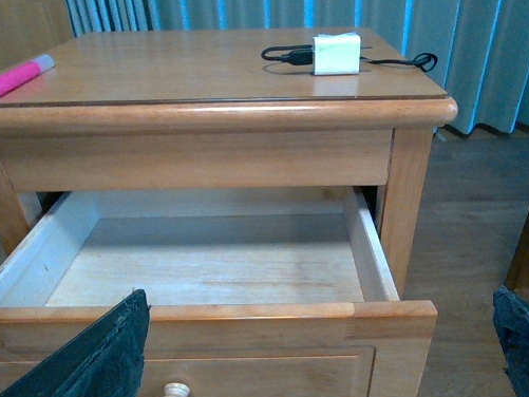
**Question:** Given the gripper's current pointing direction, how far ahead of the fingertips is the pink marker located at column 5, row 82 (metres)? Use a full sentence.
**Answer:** The fingertips would draw even with the pink marker located at column 5, row 82 after a forward move of 0.324 m.

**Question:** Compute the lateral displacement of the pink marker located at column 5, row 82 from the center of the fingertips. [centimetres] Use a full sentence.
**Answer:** The horizontal offset in the image from the tool tip to the pink marker located at column 5, row 82 is 26.9 cm left.

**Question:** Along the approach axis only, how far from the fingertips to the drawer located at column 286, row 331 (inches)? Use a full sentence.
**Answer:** The drawer located at column 286, row 331 lies ahead of the gripper tips, along the gripper axis, by 5.0 in.

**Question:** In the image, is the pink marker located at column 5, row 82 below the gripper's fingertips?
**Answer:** No.

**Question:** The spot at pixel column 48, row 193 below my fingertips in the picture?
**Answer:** No.

